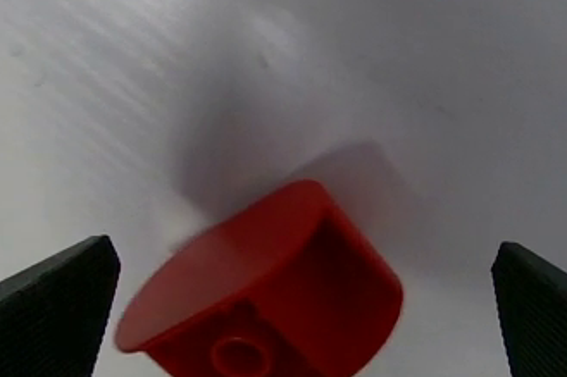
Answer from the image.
the small red plastic brick depth (from camera) - 13.5 cm.
